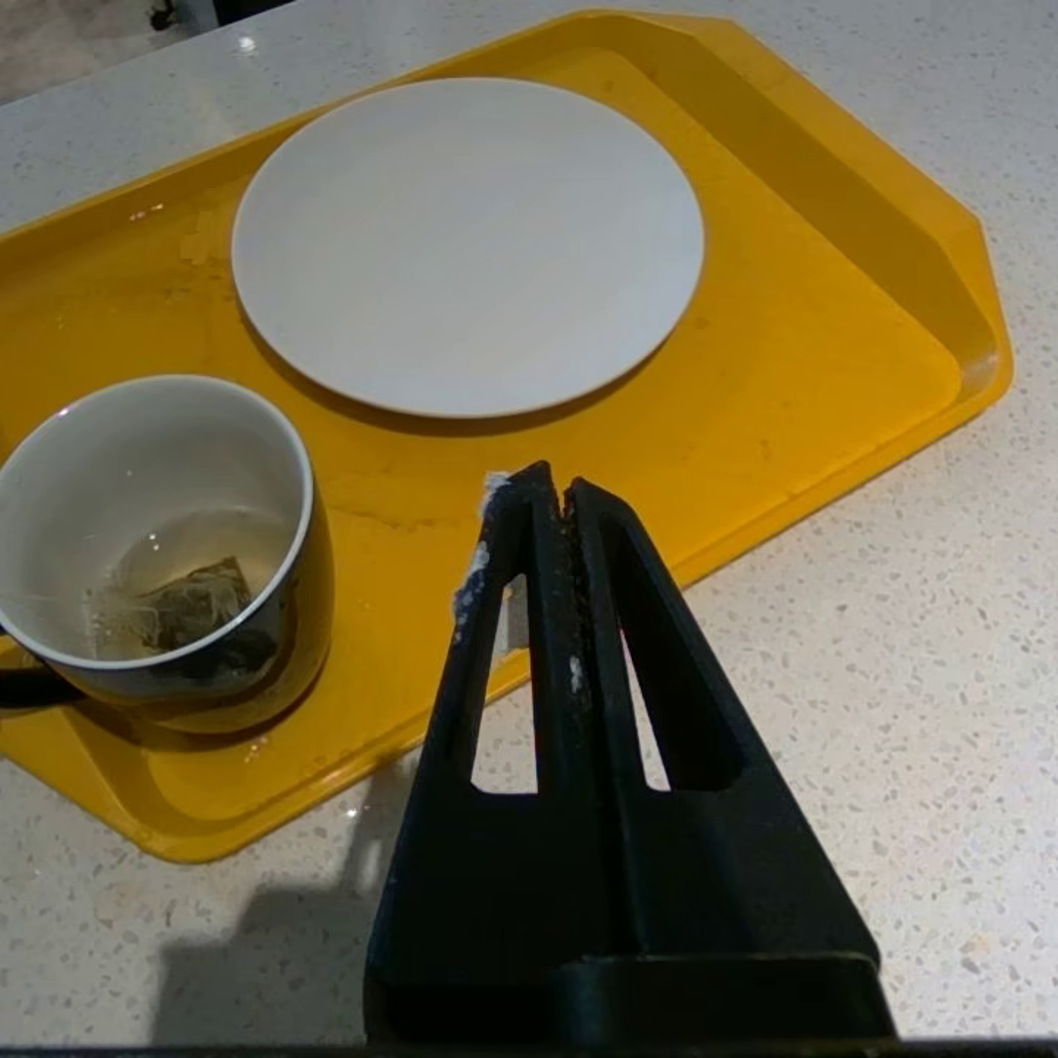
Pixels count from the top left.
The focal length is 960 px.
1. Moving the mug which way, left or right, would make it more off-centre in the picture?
left
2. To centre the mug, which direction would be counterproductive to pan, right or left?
right
